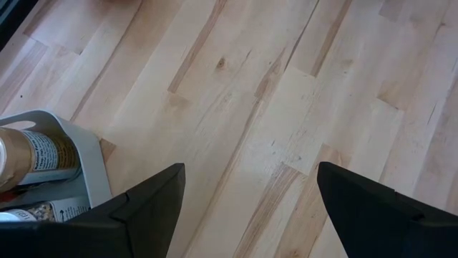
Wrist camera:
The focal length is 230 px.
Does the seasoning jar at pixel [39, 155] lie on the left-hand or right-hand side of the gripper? left
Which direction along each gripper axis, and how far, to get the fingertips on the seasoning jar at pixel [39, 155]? 192 mm to the left / 40 mm down / 99 mm forward
